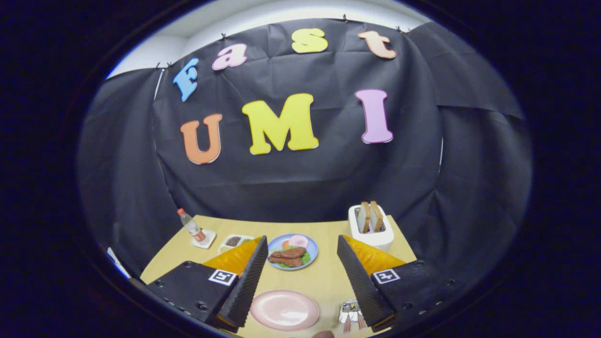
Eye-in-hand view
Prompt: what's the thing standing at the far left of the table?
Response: a small bottle

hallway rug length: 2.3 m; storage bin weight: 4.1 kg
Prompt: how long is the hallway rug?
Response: the hallway rug is 2.3 m long.

Prompt: What's the camera depth reading for the little tray at (x=233, y=242)? Tell me briefly.
Response: Roughly 54.1 cm.

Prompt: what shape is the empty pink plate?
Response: oval

Prompt: Work out how far the spot at (x=411, y=220) is from the camera's viewpoint. Answer in a sentence.
Response: The spot at (x=411, y=220) sits about 73.1 cm away.

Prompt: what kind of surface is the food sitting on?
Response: a light wood-coloured table

